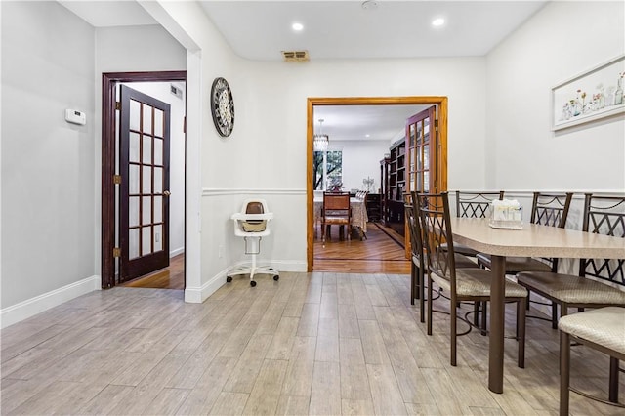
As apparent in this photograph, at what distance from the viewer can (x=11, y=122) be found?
227cm

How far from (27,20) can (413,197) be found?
3.17 meters

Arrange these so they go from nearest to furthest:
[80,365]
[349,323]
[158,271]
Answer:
1. [80,365]
2. [349,323]
3. [158,271]

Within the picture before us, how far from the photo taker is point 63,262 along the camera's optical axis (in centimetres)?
275

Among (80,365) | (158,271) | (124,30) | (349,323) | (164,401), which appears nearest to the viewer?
(164,401)

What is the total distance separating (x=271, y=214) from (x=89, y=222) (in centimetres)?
177

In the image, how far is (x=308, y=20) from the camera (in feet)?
9.64

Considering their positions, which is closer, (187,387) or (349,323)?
(187,387)

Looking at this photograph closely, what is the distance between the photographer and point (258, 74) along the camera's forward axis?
153 inches

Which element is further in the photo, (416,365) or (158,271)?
(158,271)

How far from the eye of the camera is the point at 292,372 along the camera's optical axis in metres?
1.67

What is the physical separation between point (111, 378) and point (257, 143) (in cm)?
289

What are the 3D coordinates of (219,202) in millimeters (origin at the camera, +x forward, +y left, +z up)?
(3234, 963, 55)

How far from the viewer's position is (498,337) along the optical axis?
1.51 meters

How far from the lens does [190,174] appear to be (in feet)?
9.18

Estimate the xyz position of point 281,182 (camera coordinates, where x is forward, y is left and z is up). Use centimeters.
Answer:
(394, 39, 33)

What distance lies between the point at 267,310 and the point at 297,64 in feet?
9.51

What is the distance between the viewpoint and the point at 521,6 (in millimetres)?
2701

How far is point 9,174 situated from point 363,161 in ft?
27.9

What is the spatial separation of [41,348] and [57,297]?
90 centimetres

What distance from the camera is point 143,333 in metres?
2.14

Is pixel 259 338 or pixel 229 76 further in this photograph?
pixel 229 76

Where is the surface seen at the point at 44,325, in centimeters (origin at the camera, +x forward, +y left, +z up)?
(224, 192, -84)
